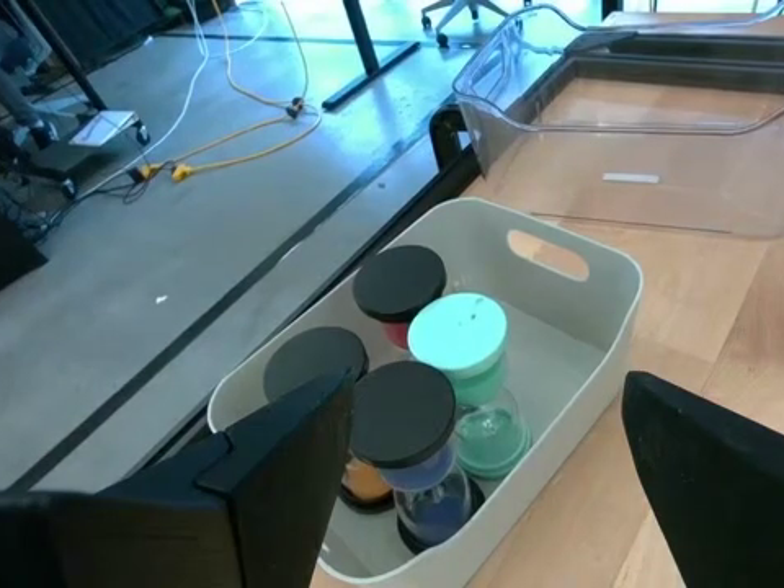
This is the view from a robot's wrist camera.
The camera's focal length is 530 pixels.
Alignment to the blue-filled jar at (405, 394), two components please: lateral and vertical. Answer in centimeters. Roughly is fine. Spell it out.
two centimetres to the left, five centimetres down
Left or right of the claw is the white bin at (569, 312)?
right
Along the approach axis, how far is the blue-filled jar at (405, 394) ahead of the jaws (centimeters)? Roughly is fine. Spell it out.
nine centimetres
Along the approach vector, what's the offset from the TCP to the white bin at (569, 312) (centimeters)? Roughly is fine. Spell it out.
twenty-one centimetres
